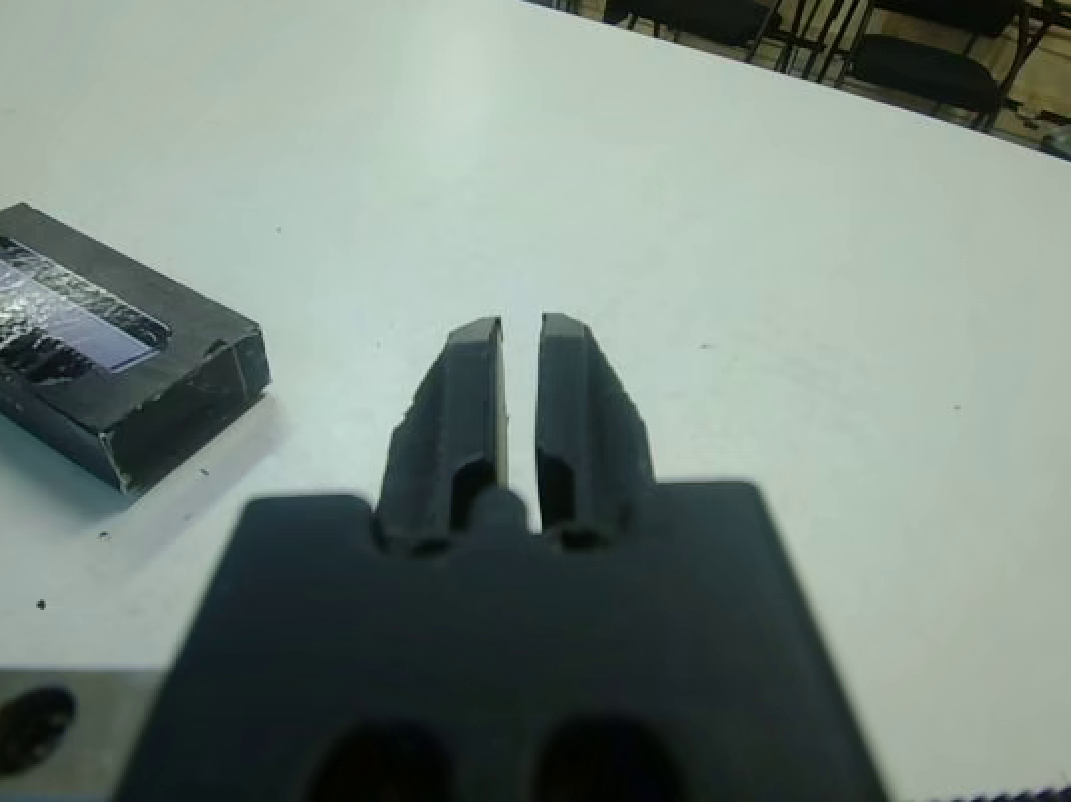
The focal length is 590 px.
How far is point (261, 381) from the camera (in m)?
0.199
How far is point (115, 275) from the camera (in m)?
0.193
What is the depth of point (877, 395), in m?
0.240
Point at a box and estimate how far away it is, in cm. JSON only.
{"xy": [99, 351], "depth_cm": 17.0}
